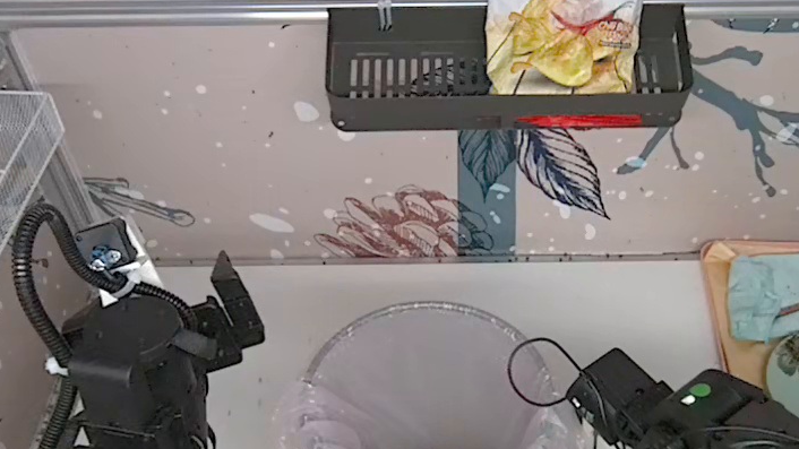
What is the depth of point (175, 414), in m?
0.533
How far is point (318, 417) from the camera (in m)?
0.733
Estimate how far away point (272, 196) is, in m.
1.197
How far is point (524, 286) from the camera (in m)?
1.209
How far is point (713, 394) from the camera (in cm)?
62.5
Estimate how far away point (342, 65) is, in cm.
96.9
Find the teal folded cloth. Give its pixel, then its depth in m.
(776, 292), 1.185 m
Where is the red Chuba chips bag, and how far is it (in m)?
(561, 14), 0.890 m
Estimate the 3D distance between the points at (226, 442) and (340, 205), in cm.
63.4
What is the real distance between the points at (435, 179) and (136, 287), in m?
0.682
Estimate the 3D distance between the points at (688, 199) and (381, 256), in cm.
47.2
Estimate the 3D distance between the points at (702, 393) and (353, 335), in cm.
34.5
